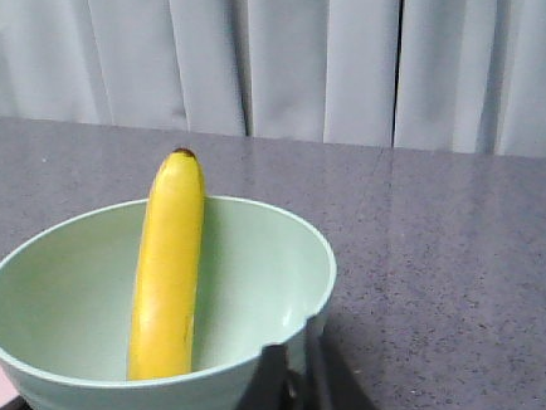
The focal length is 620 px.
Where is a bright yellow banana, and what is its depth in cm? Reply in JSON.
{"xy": [160, 346], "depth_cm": 37.0}
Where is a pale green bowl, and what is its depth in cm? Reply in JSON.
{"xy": [54, 312], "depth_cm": 39.7}
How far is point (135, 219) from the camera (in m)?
0.439
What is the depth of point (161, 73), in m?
0.835
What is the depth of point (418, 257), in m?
0.554
